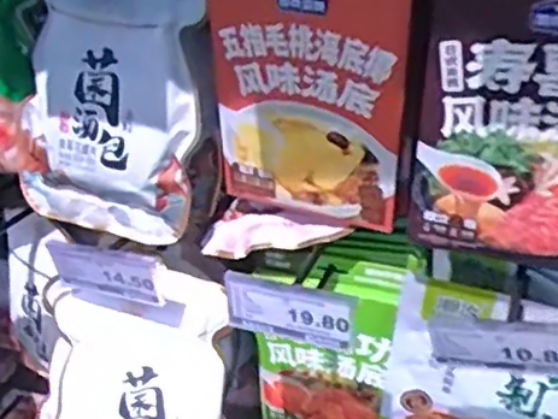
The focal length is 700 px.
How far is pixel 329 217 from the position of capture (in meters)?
0.54

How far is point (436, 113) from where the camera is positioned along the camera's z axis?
434 millimetres

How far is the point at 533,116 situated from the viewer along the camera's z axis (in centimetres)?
41.3

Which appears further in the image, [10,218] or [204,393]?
[10,218]

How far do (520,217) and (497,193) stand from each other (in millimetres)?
24

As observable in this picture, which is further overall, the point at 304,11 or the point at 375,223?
the point at 375,223

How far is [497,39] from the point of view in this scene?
398 mm

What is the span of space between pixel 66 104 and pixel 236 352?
292mm

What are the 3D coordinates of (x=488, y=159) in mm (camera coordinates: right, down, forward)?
(129, -30, 437)

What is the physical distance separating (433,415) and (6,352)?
1.844ft

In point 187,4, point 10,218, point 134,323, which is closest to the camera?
point 187,4

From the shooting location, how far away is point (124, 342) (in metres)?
0.57

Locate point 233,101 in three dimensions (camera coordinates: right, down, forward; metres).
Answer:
(-0.034, -0.079, 0.519)

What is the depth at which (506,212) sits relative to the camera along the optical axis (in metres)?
0.45

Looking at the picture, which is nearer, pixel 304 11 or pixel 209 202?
pixel 304 11

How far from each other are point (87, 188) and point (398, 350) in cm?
29.1

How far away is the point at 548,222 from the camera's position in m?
0.45

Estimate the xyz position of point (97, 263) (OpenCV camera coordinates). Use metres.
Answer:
(-0.142, 0.042, 0.539)

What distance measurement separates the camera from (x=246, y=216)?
0.59 m

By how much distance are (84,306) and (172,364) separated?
0.09 meters

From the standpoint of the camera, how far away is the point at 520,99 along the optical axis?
411mm

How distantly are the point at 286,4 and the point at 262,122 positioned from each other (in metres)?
0.09

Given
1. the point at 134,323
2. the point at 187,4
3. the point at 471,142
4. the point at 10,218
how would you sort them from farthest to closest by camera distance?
the point at 10,218, the point at 134,323, the point at 187,4, the point at 471,142
